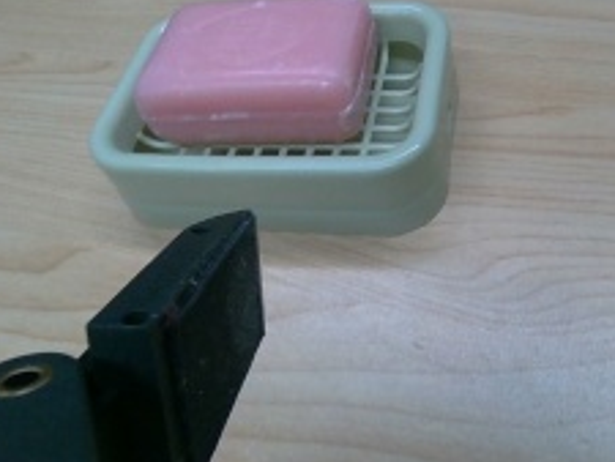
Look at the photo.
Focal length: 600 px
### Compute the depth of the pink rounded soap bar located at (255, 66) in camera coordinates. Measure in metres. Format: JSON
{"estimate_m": 0.200}

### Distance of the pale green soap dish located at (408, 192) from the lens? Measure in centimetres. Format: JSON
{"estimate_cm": 18.7}

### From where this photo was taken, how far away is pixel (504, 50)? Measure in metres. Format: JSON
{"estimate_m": 0.239}

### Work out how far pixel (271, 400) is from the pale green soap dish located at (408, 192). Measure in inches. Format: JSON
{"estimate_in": 3.0}

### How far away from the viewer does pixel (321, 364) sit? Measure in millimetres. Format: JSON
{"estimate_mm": 183}

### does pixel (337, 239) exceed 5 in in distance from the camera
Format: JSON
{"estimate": true}

